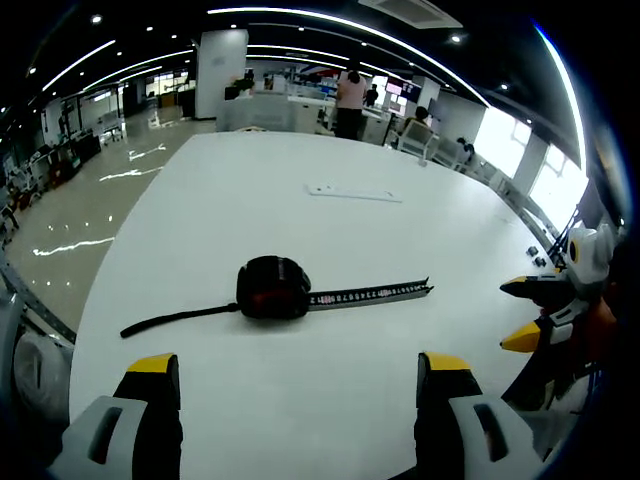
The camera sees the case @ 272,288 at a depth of 0.218 m.
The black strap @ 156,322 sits 0.224 m from the camera.
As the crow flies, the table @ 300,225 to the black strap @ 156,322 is 0.306 m.
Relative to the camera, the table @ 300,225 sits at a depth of 0.411 m.
